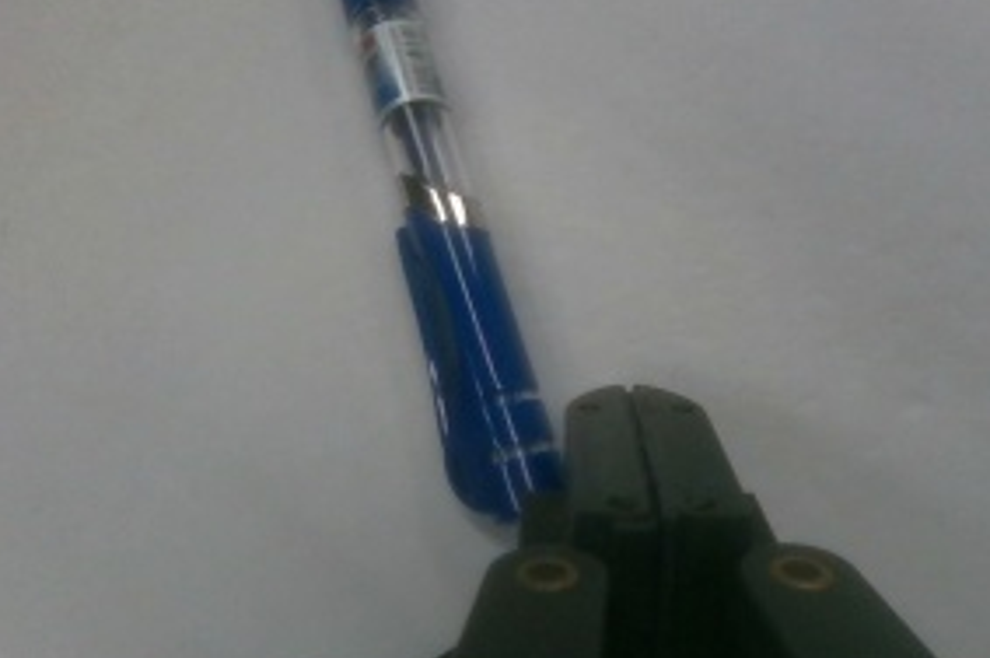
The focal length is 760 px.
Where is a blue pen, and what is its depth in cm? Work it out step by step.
Location: (456, 334)
Edges: (400, 255), (485, 233)
Size in the image = √((485 - 400)² + (255 - 233)²) = 88 px
Physical size ≈ 1.4 cm
Depth = focal length × physical size / size in the image = 760 × 1.4 / 88 = 12.1 cm
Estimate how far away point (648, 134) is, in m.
0.124
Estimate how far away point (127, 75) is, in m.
0.137
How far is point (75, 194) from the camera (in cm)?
13.3
